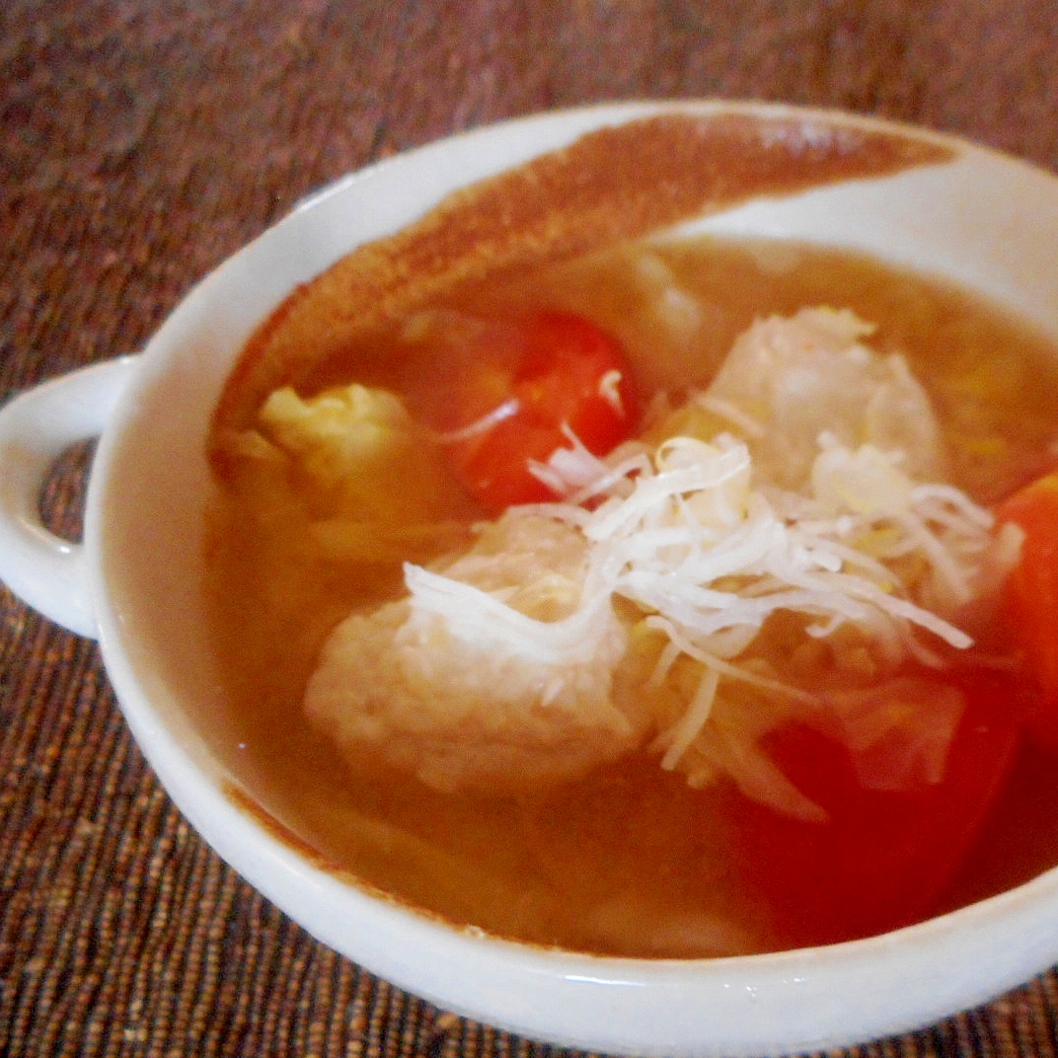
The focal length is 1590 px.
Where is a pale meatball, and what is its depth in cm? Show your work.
Location: (481, 676)
Endpoints: (311, 720), (623, 636)
Size in pixels = sqrt((623 - 311)^2 + (720 - 636)^2) = 323 px
Actual size: about 3.7 cm
Depth = focal length * actual size / size in pixels = 1590 * 3.7 / 323 = 18.2 cm
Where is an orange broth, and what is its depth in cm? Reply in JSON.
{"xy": [635, 807], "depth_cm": 18.1}
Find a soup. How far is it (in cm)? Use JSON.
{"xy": [706, 600], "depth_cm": 18.8}
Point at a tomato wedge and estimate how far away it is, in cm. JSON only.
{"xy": [1054, 591], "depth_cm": 19.7}
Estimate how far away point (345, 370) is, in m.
0.228
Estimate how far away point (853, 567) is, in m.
0.194
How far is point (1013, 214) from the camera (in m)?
0.227
